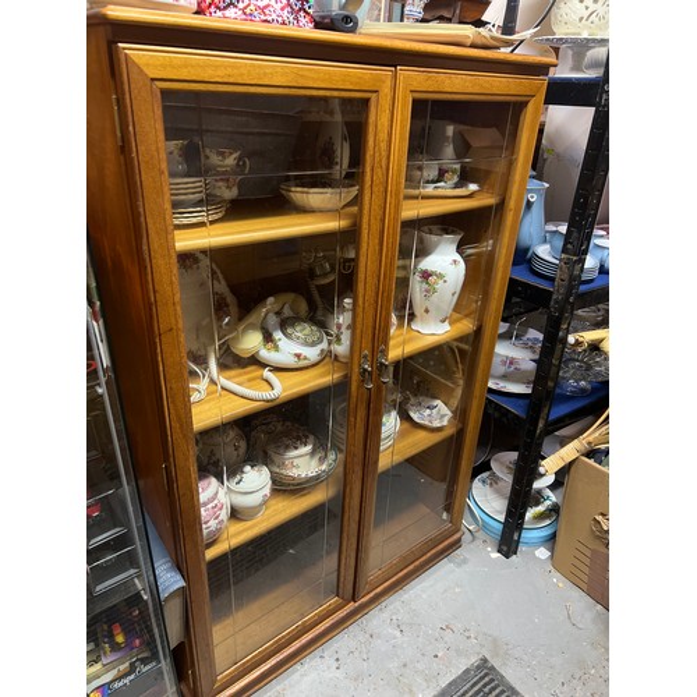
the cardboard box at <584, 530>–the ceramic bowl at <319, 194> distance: 3.7 feet
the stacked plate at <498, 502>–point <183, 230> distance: 4.2 feet
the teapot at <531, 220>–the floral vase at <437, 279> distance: 1.1 feet
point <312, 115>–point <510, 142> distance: 1.5 feet
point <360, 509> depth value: 5.6 feet
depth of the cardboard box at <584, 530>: 6.3 feet
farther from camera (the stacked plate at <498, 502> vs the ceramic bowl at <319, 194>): the stacked plate
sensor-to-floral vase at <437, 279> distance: 5.4 feet
